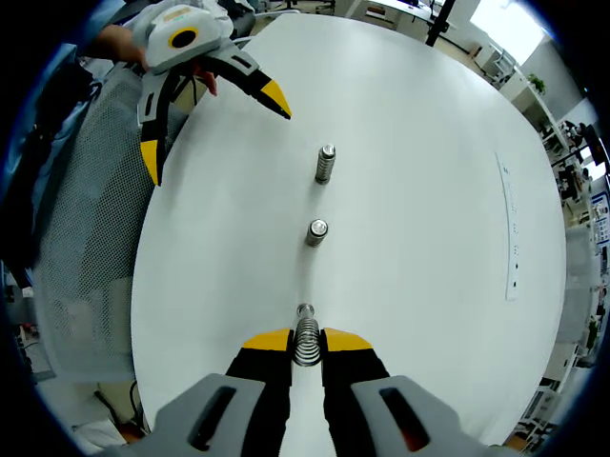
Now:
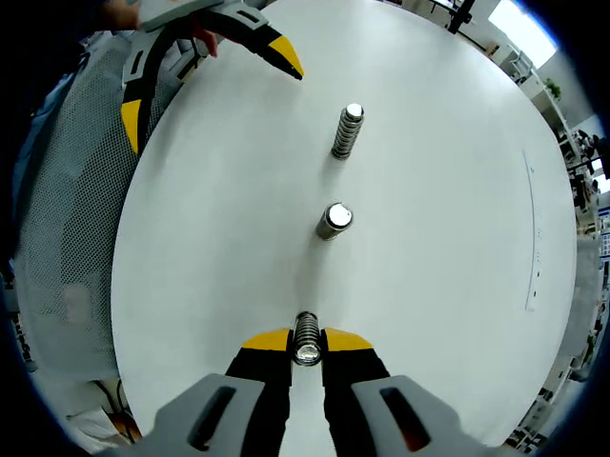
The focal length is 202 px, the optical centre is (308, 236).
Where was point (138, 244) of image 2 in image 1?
[158, 258]
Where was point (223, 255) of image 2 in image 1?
[233, 264]
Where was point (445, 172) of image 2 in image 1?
[415, 184]
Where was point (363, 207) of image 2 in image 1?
[345, 217]
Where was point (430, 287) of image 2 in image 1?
[405, 282]
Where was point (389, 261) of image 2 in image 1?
[366, 262]
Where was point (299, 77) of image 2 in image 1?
[288, 117]
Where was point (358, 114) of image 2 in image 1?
[331, 152]
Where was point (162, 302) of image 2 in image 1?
[181, 306]
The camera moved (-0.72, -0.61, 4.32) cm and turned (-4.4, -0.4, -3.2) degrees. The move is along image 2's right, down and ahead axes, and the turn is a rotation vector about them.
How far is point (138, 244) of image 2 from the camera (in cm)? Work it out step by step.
In image 1: (158, 258)
Lens distortion: too large to triangulate
Depth by eye ≈ 15.0 cm
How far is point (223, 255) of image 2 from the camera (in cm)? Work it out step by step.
In image 1: (233, 264)
Lens distortion: small
With the camera's turn undone = (233, 264) rotated by (4.4, 0.4, 3.2) degrees = (234, 244)
Shift in x = 234 − 223 = 11 px
Pixels from centre = 234 − 308 = -74 px
Depth = (focal length × move right − pixels from centre × move ahead) ÷ shift = (202 × (-0.72) − (-74) × 4.32) ÷ 11 = (-145.44 − (-319.68)) ÷ 11 = 174.24 ÷ 11 = 15.8 cm
